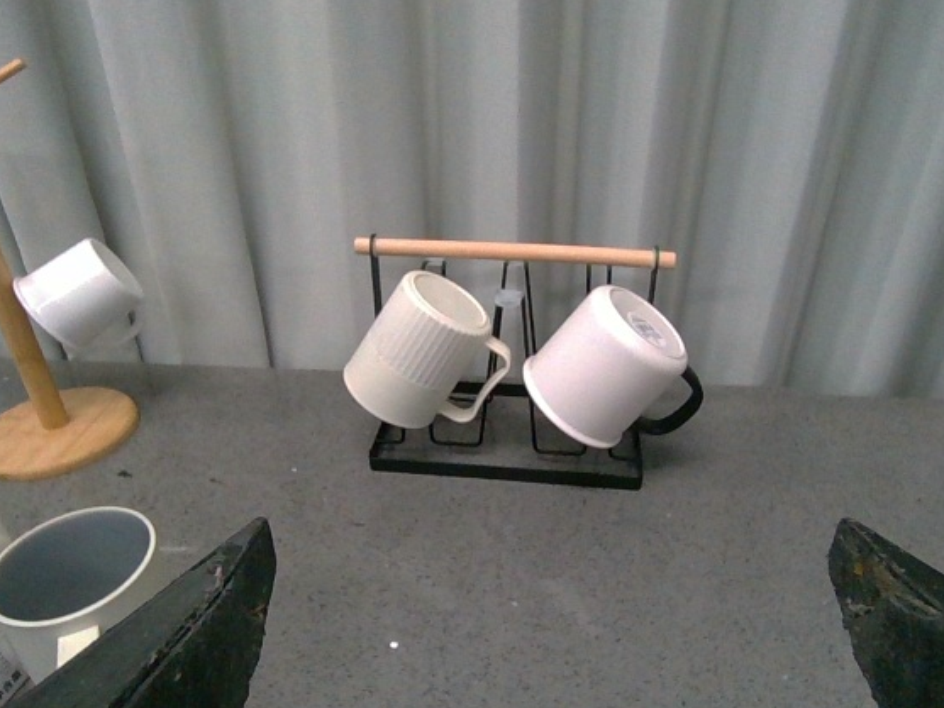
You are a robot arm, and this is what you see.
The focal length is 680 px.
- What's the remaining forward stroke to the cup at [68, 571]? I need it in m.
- 0.189 m
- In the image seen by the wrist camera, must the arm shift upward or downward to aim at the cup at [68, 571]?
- down
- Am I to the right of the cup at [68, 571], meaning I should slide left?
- yes
